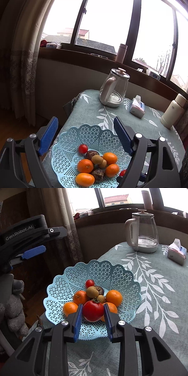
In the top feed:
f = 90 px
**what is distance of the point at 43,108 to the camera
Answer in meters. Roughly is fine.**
Maybe 0.94 meters.

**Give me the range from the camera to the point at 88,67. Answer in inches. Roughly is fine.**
27 inches.

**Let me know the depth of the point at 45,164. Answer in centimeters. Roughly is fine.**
15 centimeters.

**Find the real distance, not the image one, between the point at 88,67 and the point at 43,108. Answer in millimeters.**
approx 737 millimeters

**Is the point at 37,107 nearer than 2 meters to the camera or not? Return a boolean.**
true

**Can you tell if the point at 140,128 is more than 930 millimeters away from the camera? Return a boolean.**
false

